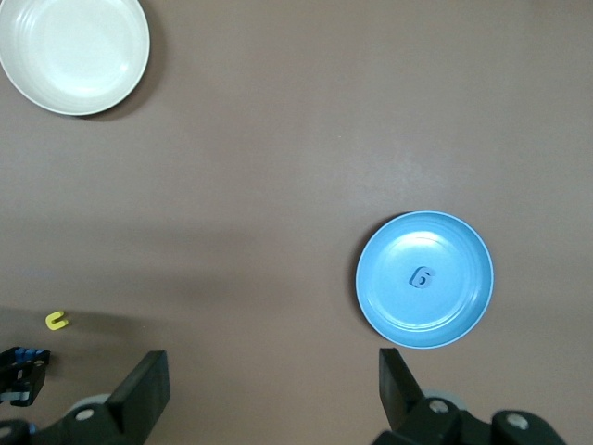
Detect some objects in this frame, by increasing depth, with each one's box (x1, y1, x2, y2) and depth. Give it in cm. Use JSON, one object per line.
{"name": "white plate", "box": [0, 0, 150, 115], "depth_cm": 49.4}
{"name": "blue plate", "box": [356, 211, 494, 349], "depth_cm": 52.1}

